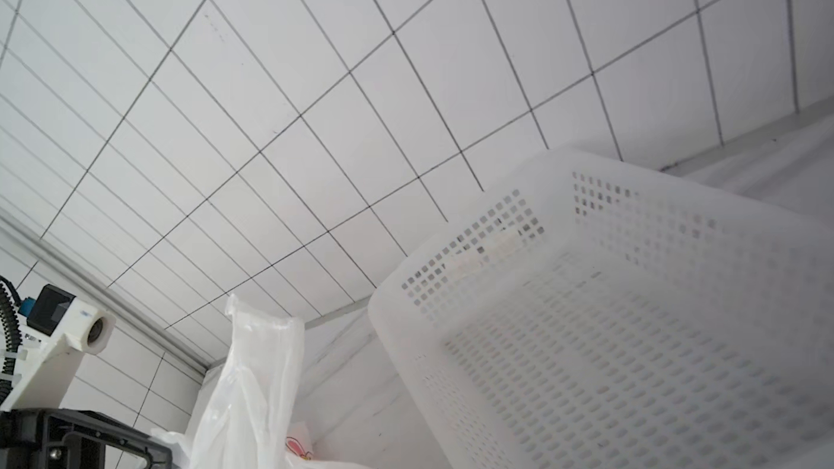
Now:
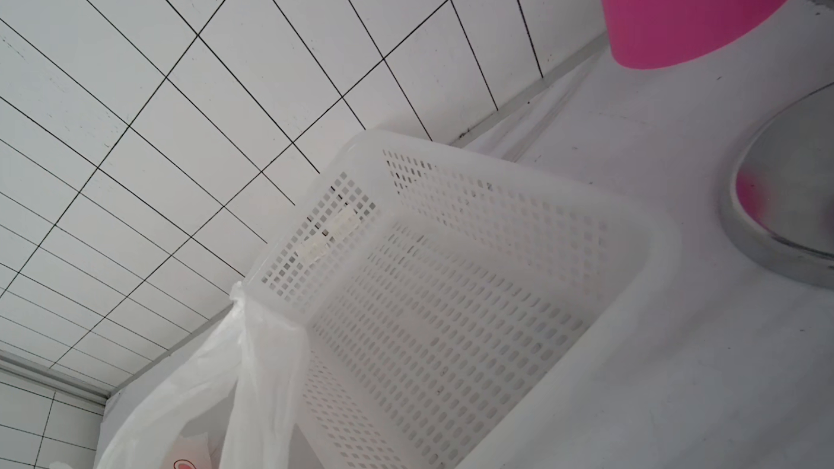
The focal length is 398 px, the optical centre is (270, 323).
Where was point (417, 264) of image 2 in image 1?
[587, 301]
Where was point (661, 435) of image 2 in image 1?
out of view
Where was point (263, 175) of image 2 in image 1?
[419, 181]
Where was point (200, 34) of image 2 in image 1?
[396, 32]
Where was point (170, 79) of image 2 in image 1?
[353, 73]
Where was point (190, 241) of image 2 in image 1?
[326, 235]
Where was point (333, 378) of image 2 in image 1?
[466, 402]
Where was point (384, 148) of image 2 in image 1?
[574, 170]
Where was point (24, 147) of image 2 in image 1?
[201, 124]
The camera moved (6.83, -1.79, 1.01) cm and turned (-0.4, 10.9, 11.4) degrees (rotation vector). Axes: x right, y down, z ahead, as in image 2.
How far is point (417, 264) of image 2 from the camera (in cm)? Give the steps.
In image 1: (587, 301)
Lens distortion: small
With the camera's turn undone = (587, 301) rotated by (0.4, -10.9, -11.4) degrees = (470, 253)
Shift in x = 470 − 417 = 53 px
Pixels from centre = 470 − 270 = 200 px
Depth = (focal length × move right − pixels from centre × move ahead) / shift = (398 × 6.83 − 200 × 1.01) / 53 = (2718.34 − 202) / 53 = 2516.34 / 53 = 47.5 cm
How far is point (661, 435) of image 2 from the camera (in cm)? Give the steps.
In image 1: out of view, so can't triangulate
Depth ≈ 26.7 cm
